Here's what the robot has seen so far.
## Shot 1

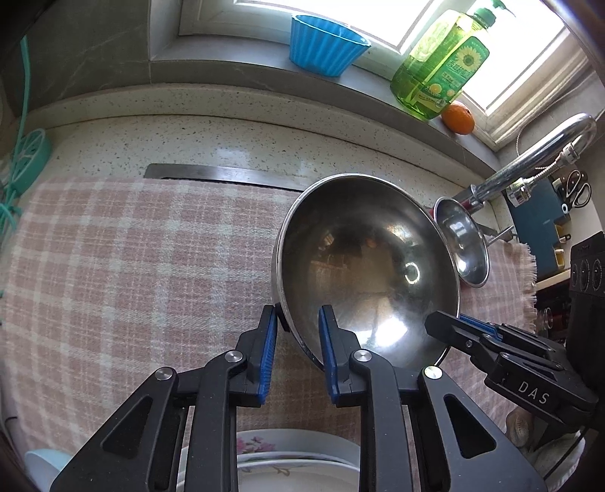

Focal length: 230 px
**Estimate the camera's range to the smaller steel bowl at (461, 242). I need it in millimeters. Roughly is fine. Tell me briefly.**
248 mm, roughly.

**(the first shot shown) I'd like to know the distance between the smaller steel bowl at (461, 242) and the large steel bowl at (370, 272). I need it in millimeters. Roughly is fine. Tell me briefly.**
About 174 mm apart.

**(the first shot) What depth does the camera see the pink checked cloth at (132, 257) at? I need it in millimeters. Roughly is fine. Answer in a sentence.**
It's roughly 155 mm from the lens.

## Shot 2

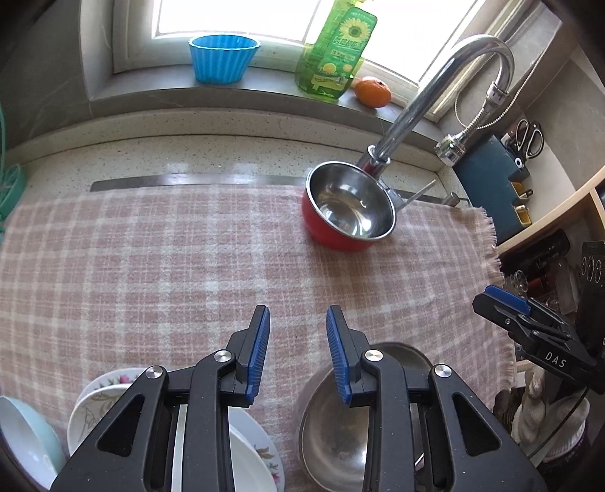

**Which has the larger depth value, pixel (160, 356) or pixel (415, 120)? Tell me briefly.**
Probably pixel (415, 120).

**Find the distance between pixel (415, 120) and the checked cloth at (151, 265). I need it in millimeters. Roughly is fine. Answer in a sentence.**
I'd say 322 mm.

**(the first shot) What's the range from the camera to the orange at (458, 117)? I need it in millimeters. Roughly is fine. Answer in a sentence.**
It's about 296 mm away.

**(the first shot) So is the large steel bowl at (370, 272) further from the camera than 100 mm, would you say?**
Yes

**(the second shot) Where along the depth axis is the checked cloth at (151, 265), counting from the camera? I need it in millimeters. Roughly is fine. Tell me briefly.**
Close to 199 mm.

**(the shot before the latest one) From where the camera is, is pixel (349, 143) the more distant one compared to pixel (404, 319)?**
Yes

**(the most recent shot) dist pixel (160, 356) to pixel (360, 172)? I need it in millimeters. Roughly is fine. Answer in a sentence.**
My estimate is 299 mm.

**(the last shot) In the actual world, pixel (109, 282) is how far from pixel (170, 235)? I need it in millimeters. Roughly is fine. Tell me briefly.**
Best guess: 86 mm.

